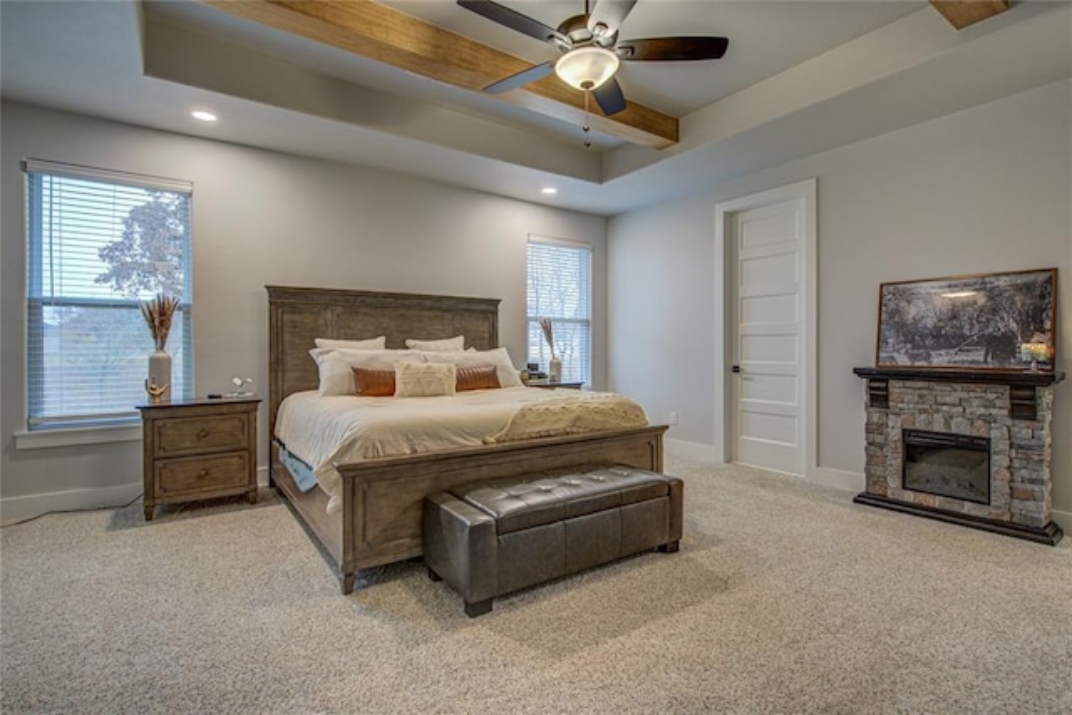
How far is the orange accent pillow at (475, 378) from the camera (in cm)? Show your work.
Opposite edges: (456, 380), (498, 376)
Physical span ≈ 35.8 cm
Span in pixels = √((498 − 456)² + (380 − 376)²) = 42 px
Focal length ≈ 510 px
Distance from the camera = focal length × physical span ÷ span in pixels = 510 × 35.8 ÷ 42 = 434.7 cm
